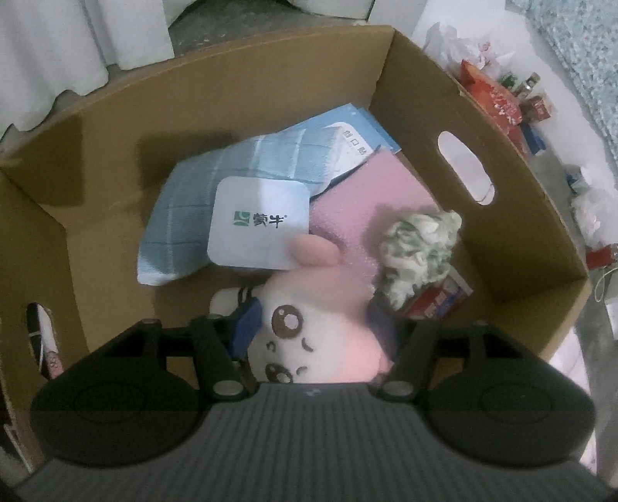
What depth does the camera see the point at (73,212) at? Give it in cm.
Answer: It's roughly 19.1 centimeters from the lens.
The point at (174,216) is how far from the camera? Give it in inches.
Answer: Depth: 8.6 inches.
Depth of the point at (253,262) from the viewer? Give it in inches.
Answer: Looks like 7.4 inches.
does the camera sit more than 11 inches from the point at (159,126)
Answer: No.
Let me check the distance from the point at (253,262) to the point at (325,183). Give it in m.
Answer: 0.088 meters
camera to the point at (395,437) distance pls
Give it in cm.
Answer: I'd estimate 4.4 centimeters.
